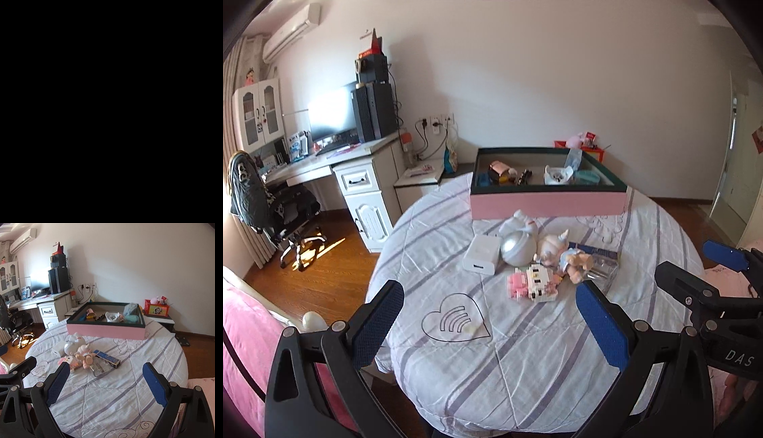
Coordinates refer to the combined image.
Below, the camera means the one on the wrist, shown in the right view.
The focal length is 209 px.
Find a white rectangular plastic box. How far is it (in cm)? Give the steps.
Location: (482, 254)
Endpoints: (466, 250), (499, 258)
Size in pixels = √((499 - 466)² + (258 - 250)²) = 34 px
Physical size ≈ 4.2 cm
Depth = focal length · physical size / size in pixels = 209 · 4.2 / 34 = 25.8 cm
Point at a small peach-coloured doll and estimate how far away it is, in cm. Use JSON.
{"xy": [574, 264], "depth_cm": 20.4}
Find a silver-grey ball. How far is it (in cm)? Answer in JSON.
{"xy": [517, 248], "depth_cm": 23.3}
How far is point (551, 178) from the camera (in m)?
0.369
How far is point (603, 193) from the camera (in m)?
0.313
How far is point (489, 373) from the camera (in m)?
0.144
